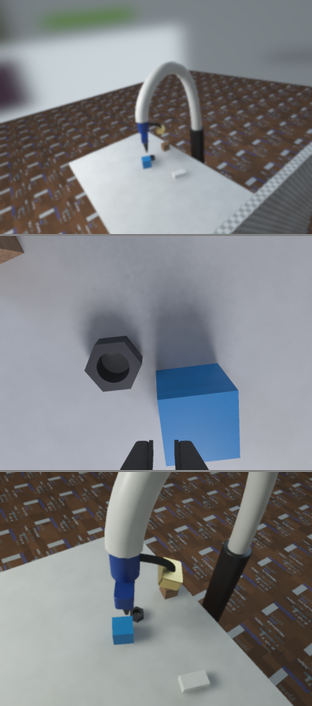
By my estimate, the surface at <225, 392> is 137 mm from the camera.
The real-world distance between the surface at <225, 392> and the block at <199, 411> is approximately 18 mm.
The nut at <107, 376> has a depth from the camera of 170 mm.
Of the surface at <280, 281> and the block at <199, 411>, the more remote from the camera is the surface at <280, 281>.
Seen from the camera, the surface at <24, 243> lies at a depth of 153 mm.
